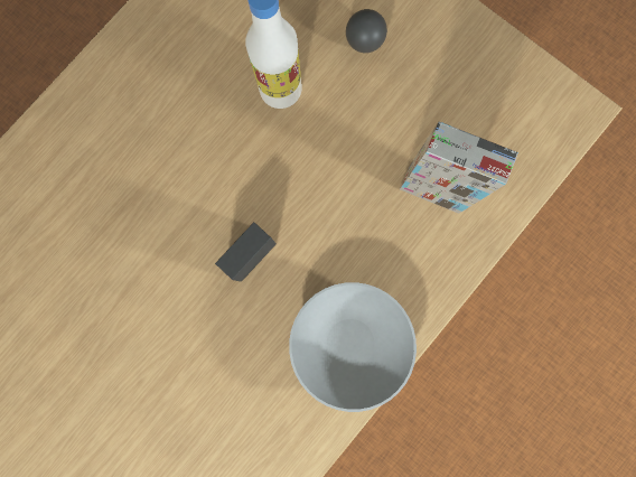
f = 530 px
Ranking the bowl located at (x=353, y=347) and the bottle located at (x=272, y=48) by depth, the farther comes out as the bowl.
Of the box located at (x=245, y=253) and the spot at pixel (x=527, y=230), the one with the larger depth is the spot at pixel (x=527, y=230).
Relative to the camera, the ball located at (x=366, y=30) sits at a depth of 0.701 m.
From the look of it, the spot at pixel (x=413, y=199) is 0.729 m from the camera.
In the depth comparison of the spot at pixel (x=284, y=63) and the spot at pixel (x=326, y=337), the closer one is the spot at pixel (x=284, y=63).
